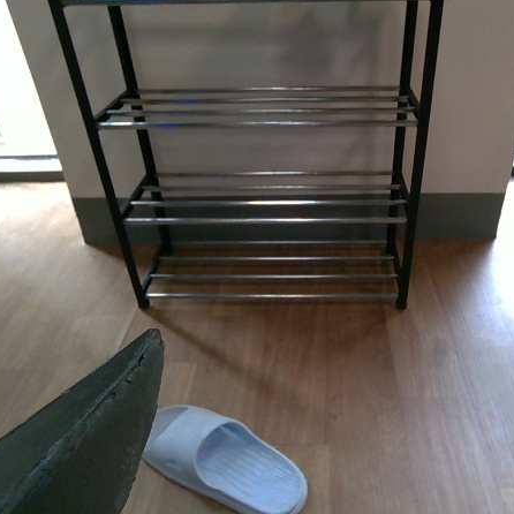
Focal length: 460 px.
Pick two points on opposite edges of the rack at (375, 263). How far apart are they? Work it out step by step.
Actual span ≈ 52.0 cm
Edge pixels: (87, 134), (426, 134)
Apparent span = 426 − 87 = 339 px
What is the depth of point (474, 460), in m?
0.620
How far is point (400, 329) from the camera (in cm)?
82.5
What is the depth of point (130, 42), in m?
0.812
